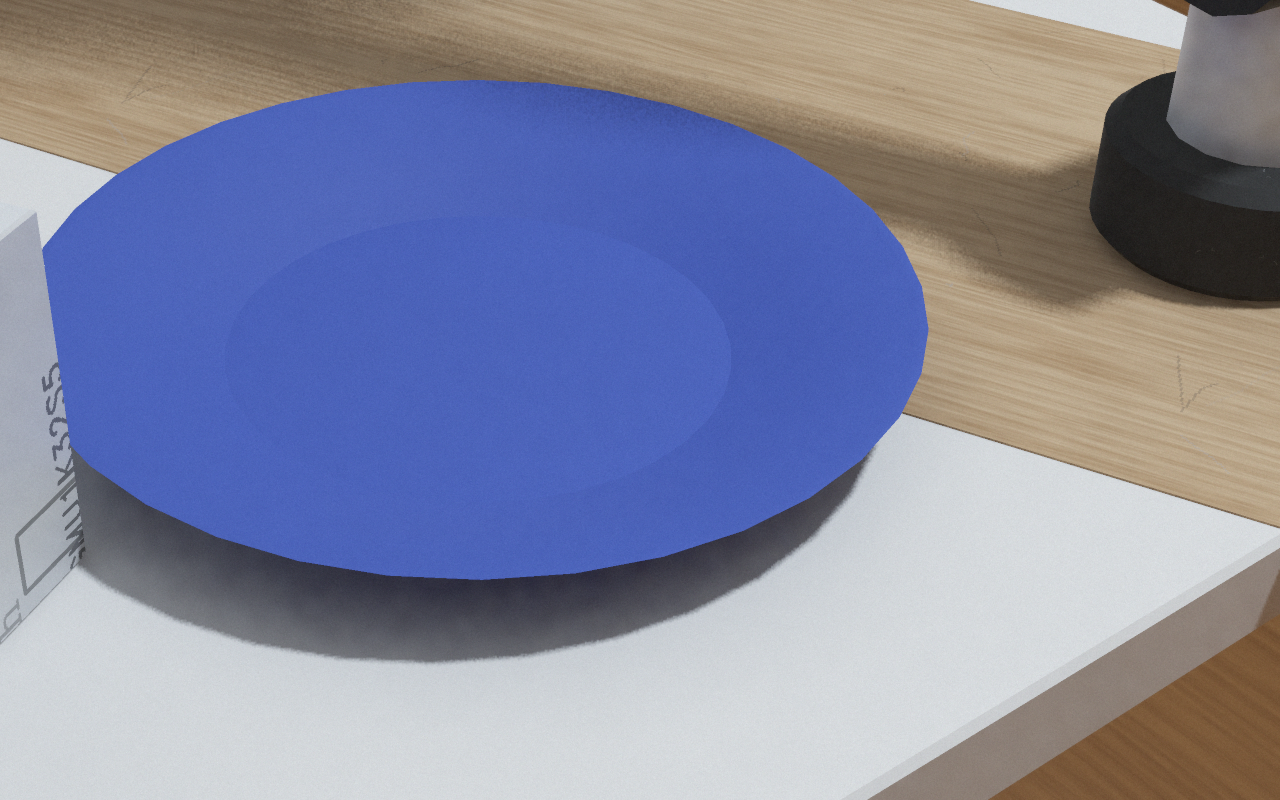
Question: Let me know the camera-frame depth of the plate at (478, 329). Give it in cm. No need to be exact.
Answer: 56

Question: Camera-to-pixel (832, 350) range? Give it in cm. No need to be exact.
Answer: 54

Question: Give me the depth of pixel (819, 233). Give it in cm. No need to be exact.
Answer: 58

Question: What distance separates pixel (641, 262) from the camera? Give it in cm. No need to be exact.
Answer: 59

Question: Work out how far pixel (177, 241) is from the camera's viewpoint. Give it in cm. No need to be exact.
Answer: 57

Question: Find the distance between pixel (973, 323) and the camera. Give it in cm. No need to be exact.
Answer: 58

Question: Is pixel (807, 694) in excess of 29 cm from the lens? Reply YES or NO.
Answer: YES

